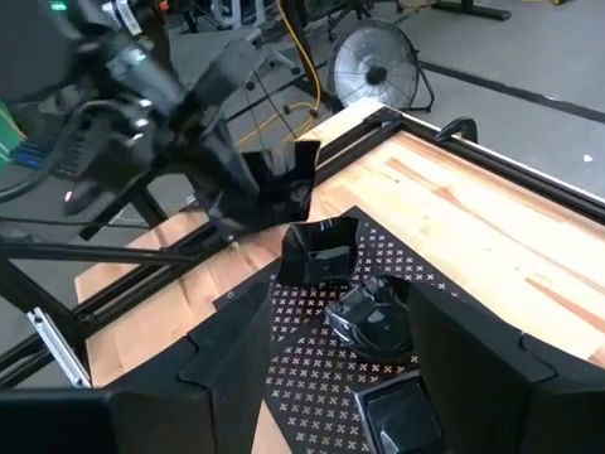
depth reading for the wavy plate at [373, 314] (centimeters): 38
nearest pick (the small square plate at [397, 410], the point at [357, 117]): small square plate at [397, 410]
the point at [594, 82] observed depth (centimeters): 215
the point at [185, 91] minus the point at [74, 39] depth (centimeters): 7
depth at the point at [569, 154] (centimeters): 185
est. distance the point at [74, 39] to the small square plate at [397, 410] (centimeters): 35
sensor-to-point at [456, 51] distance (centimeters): 286
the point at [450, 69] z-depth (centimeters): 271
